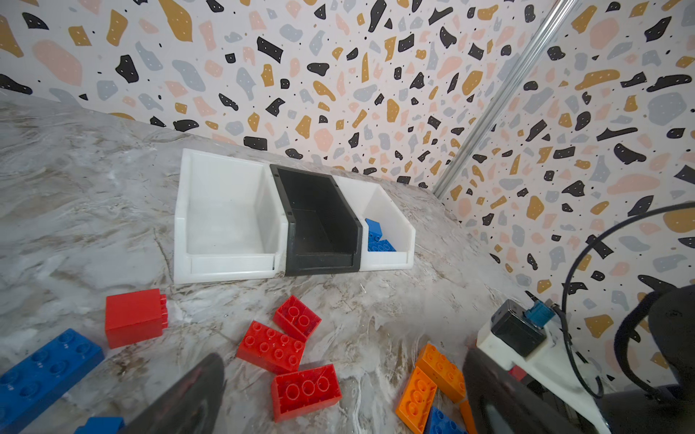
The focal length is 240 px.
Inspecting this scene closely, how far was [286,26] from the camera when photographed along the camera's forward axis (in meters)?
0.489

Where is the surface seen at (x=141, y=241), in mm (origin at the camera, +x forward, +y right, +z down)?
(304, -251, 14)

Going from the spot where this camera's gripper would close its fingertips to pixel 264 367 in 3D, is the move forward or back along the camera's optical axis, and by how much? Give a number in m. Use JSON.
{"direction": "forward", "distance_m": 0.160}

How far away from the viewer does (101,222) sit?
300 millimetres

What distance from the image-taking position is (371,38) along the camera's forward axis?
55.4cm

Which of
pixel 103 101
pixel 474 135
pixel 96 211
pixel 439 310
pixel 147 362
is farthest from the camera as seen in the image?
pixel 474 135

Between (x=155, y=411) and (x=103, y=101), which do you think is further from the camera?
(x=103, y=101)

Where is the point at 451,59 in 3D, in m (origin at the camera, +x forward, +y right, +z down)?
(0.648, 0.290, -0.424)

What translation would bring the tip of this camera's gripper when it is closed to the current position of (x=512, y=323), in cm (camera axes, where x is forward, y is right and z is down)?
(10.3, 13.8, 2.0)

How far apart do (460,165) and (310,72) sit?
0.601 m

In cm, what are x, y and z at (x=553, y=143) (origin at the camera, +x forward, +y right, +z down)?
(66.7, 57.7, -21.9)

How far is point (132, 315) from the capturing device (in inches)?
8.54

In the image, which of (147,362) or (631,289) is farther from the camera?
(631,289)

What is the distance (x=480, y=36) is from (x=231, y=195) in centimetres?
72.7

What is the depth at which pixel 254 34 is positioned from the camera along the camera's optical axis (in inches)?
18.86

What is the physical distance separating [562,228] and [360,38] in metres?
0.675

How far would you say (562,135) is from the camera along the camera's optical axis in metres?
0.652

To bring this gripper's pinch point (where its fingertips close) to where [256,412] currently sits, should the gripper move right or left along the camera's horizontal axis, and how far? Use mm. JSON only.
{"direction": "left", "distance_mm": 80}

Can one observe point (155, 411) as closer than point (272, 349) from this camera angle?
Yes

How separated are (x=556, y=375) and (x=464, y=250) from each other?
49.1cm

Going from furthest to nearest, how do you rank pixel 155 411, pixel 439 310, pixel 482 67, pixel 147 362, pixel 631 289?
pixel 482 67, pixel 631 289, pixel 439 310, pixel 147 362, pixel 155 411

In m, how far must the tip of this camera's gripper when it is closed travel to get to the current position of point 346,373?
0.223

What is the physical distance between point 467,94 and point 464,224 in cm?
39.2

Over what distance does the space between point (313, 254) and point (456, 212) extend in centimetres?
71.7

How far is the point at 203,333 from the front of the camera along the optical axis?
0.258 metres

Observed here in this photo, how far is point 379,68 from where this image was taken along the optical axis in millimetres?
602

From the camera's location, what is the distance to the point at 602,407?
18.6 centimetres
